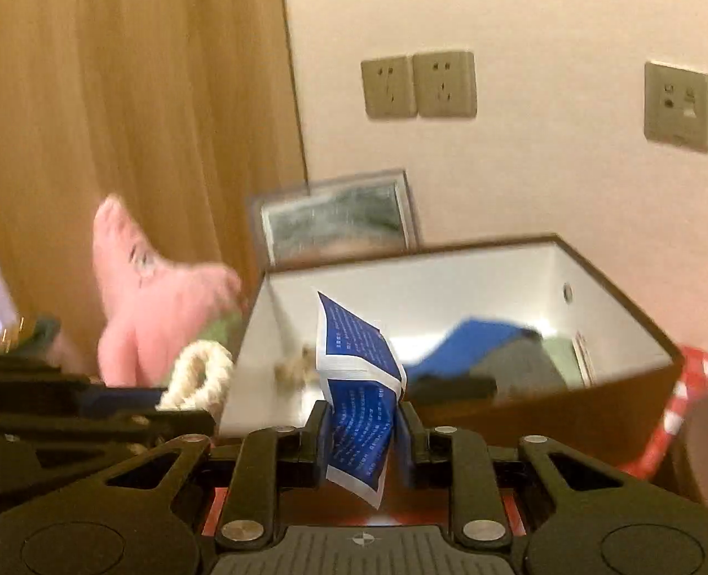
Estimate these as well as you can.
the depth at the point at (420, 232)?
0.608 m

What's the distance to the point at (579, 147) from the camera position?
0.411 m

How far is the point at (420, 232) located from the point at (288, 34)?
0.396 m

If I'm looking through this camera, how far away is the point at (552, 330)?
0.463 m

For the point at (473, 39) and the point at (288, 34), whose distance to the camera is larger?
the point at (288, 34)

